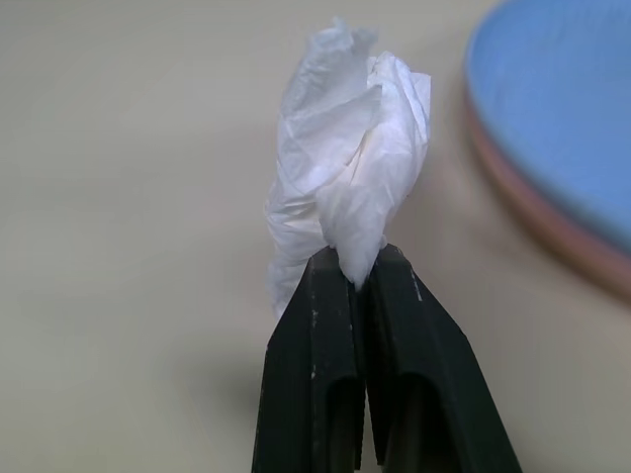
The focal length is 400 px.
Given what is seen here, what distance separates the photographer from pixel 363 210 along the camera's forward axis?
0.265ft

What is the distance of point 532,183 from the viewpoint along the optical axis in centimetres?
12.8

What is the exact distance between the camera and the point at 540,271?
11.7 centimetres

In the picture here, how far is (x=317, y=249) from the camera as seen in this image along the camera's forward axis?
9.6 cm

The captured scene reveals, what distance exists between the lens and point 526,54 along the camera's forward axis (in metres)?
0.166

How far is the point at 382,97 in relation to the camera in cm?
9.2

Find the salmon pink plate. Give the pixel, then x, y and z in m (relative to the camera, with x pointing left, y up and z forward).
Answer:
[556, 229], at (-0.073, 0.002, 0.122)

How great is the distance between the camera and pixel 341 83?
3.65 inches

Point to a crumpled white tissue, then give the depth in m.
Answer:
(343, 183), 0.087 m

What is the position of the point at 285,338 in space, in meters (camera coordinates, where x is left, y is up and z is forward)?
(0.005, -0.017, 0.065)

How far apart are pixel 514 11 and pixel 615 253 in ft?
0.375

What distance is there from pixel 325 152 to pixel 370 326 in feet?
0.137

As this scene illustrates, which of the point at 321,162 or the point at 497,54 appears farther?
the point at 497,54

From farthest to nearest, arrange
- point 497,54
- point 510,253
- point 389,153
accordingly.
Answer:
1. point 497,54
2. point 510,253
3. point 389,153

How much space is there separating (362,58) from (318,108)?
16mm

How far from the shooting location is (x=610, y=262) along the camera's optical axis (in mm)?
112

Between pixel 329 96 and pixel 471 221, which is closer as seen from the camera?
pixel 329 96

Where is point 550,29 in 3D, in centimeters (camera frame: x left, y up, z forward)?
(-10.4, 9.1, 17.5)

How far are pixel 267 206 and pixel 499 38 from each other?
126 mm
